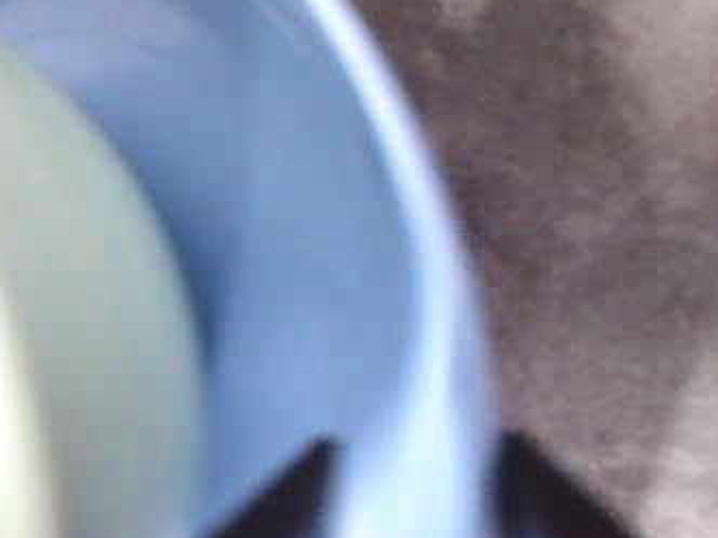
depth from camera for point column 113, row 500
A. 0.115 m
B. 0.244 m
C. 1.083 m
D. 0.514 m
A. 0.115 m

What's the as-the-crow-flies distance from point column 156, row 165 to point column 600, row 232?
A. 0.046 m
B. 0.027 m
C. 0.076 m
C. 0.076 m

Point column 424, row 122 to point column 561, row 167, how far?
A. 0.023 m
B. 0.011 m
A. 0.023 m

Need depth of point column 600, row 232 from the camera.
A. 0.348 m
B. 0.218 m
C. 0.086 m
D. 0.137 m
D. 0.137 m

